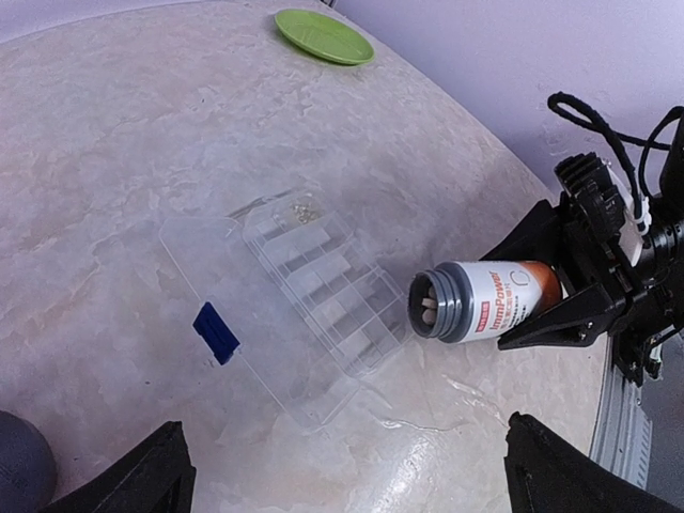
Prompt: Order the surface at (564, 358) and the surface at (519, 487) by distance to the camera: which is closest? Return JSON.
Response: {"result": "surface at (519, 487)"}

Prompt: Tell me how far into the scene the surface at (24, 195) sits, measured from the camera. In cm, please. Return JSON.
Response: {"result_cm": 18.5}

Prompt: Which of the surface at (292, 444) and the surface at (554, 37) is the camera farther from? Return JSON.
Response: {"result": "surface at (554, 37)"}

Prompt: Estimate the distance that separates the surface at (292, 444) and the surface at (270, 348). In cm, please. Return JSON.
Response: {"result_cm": 5.6}

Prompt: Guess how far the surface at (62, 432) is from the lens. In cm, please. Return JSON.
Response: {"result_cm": 13.5}

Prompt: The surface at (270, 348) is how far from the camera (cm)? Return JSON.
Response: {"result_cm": 21.3}

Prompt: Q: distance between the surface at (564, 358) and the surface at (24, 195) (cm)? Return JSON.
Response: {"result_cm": 48.0}

